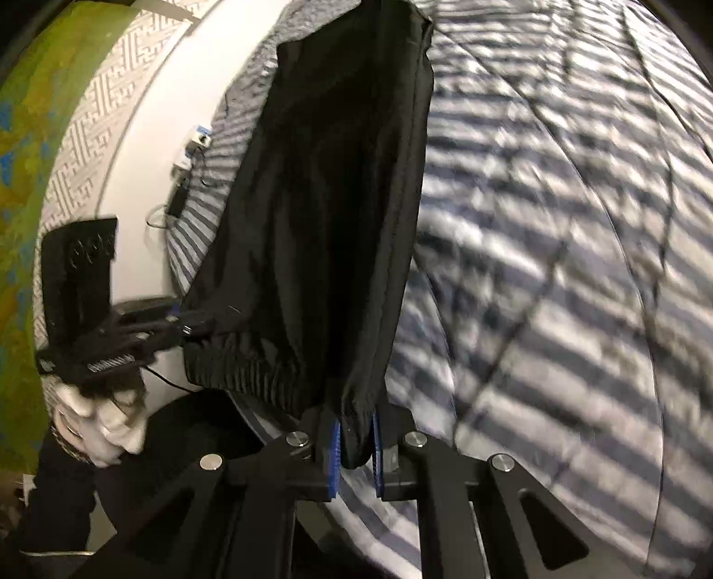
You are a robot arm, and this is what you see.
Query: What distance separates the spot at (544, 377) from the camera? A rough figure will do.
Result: approximately 9cm
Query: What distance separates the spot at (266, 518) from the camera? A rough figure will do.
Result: approximately 5cm
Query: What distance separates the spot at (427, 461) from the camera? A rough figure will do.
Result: approximately 7cm
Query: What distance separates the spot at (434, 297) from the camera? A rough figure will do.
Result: approximately 13cm
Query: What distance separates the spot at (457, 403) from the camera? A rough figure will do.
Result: approximately 12cm
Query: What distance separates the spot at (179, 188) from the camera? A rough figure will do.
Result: approximately 49cm
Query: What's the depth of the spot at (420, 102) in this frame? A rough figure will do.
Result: approximately 12cm
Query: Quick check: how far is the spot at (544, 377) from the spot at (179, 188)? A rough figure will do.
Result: approximately 65cm
